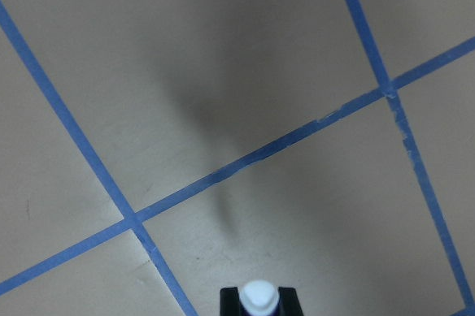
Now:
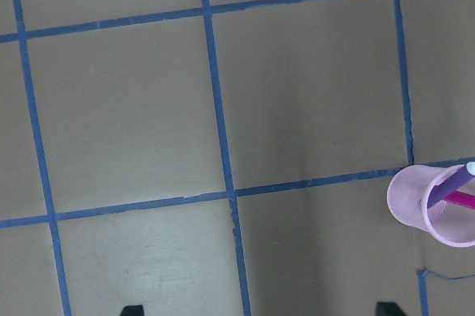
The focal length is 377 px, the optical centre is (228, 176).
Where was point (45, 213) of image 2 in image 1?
[120, 217]
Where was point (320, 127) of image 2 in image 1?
out of view
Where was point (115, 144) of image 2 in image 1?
[184, 75]
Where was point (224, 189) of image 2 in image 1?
[375, 85]
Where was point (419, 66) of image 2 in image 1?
out of view
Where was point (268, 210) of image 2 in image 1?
[448, 94]
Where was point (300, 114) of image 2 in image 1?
out of view
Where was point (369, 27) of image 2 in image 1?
out of view
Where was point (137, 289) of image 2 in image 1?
[289, 272]
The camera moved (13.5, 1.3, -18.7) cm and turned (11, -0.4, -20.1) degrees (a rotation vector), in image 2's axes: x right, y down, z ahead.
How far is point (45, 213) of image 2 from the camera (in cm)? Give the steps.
In image 1: (120, 217)
Lens distortion: small
Without the rotation = (120, 217) rotated by (-11, 0.4, 20.1) degrees = (99, 250)
Shift in x = 99 - 45 = 54 px
Pixels from centre = 99 - 228 = -129 px
Depth = (focal length * move right - pixels from centre * move ahead) / shift = (377 * 13.5 - (-129) * (-18.7)) / 54 = (5089.5 - 2412.3) / 54 = 2677.2 / 54 = 49.6 cm
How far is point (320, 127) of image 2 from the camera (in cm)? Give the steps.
In image 1: out of view, so can't triangulate
Estimated depth: about 49.4 cm
